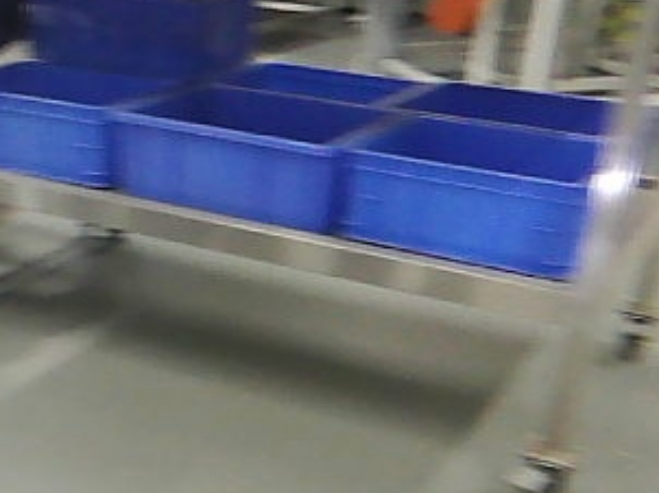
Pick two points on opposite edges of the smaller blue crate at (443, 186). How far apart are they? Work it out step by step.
Physical span: about 41.4 cm
Opposite edges: (350, 171), (589, 211)
Apparent span = sqrt((589 - 350)^2 + (211 - 171)^2) = 242 px
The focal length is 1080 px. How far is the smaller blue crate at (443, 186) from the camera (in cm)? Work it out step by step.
Depth = focal length * physical span / apparent span = 1080 * 41.4 / 242 = 184.8 cm
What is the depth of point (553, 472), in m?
1.85
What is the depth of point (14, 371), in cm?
229.9
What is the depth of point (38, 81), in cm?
243.4
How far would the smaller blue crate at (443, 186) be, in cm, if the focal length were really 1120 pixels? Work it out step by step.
Depth = focal length * physical span / apparent span = 1120 * 41.4 / 242 = 191.6 cm
